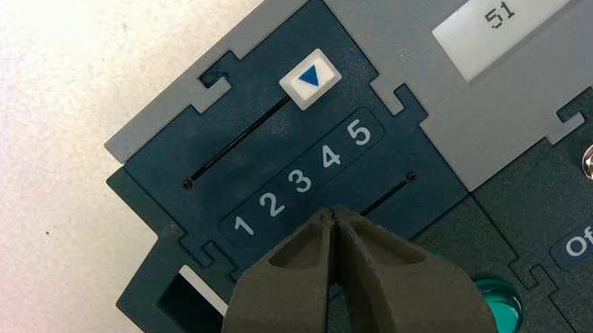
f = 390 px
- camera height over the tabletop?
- About 234 millimetres
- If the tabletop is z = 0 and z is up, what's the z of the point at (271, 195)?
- About 88 millimetres
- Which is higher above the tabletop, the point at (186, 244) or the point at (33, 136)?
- The point at (186, 244)
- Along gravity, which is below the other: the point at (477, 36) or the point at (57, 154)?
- The point at (57, 154)
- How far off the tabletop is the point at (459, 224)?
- About 88 millimetres
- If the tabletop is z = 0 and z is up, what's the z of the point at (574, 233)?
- About 88 millimetres
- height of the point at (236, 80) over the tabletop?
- About 87 millimetres
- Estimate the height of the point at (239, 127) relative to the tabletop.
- About 88 millimetres
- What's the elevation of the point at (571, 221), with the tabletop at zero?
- About 88 millimetres
